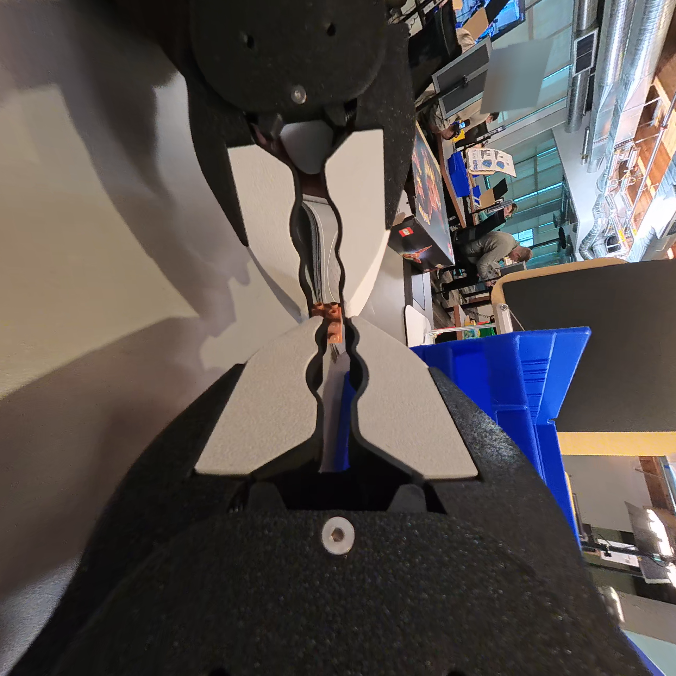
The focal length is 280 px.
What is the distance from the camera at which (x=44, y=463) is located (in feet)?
0.412

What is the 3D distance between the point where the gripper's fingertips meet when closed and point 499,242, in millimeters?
4151

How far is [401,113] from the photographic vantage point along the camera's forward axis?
0.388 feet

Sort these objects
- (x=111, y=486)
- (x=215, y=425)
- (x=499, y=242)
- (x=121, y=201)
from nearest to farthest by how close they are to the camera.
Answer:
(x=215, y=425)
(x=111, y=486)
(x=121, y=201)
(x=499, y=242)

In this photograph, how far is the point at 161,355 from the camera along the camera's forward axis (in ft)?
0.571

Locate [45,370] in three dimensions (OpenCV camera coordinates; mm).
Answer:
(-135, 15, 131)

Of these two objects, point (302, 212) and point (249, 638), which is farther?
point (302, 212)

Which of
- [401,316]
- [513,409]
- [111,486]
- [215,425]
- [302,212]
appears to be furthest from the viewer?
[401,316]

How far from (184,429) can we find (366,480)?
4.9 cm

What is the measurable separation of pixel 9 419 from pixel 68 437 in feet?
0.073

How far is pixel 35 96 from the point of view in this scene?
14.4 centimetres

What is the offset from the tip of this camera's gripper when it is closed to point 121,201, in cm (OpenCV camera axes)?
(-12.9, -7.3, 2.5)

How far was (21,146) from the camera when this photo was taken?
137 millimetres

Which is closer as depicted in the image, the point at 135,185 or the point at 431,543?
the point at 431,543

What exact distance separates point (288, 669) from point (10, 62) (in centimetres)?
25.5

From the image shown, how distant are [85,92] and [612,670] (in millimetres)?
290

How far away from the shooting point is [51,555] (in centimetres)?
12.3

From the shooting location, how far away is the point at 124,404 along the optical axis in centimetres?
15.4

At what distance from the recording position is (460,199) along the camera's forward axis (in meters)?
2.656

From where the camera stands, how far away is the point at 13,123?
0.445ft

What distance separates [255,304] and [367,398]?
184 millimetres

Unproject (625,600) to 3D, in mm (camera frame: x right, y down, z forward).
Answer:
(4961, 4535, 4894)

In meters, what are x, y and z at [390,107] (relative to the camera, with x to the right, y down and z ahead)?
(0.022, -0.095, 0.117)

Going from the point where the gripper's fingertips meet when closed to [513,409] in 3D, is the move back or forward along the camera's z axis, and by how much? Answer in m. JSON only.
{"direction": "forward", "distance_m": 0.063}

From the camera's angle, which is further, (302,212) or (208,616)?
(302,212)

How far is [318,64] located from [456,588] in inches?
6.28

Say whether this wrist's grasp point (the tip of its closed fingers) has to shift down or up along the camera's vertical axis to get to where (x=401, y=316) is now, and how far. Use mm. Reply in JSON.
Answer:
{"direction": "up", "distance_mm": 31}
